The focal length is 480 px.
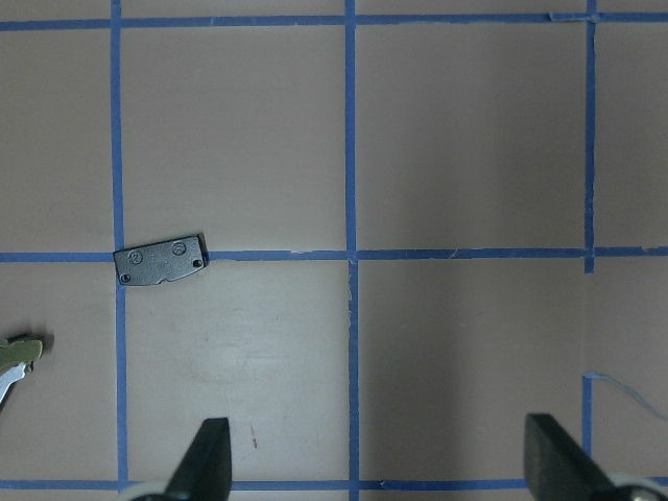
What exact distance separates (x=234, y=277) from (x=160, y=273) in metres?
0.07

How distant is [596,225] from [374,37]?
0.30 meters

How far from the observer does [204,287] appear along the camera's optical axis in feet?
1.64

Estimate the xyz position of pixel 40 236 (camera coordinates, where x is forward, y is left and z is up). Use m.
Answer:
(0.499, 0.306, 0.017)

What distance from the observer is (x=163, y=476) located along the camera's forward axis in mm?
504

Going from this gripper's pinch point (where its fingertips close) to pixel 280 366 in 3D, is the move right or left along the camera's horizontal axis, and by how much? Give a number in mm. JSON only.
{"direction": "left", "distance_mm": 71}

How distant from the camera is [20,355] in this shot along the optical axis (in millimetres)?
479

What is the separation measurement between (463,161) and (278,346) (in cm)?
26.9

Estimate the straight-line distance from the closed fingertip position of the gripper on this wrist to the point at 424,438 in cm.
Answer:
37.5

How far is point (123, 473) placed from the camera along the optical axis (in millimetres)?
504

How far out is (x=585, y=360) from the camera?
49.8 cm

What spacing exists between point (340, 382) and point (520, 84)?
0.36m

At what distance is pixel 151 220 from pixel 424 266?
0.931 feet

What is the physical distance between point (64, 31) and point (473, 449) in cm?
60.1

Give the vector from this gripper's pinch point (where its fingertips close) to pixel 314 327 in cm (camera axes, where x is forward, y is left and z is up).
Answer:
(33.9, 3.5, -2.0)

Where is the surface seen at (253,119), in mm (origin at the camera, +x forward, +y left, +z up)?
(494, 85, 136)

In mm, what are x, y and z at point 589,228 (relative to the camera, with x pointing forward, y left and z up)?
(495, -258, 25)

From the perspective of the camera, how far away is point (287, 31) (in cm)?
49.2

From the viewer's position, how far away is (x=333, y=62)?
49.2 centimetres

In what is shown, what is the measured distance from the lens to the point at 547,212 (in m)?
0.49

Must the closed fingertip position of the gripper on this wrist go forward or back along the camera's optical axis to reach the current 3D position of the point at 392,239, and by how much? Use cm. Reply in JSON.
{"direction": "forward", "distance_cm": 33.6}

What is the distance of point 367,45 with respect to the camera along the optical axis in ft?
1.61
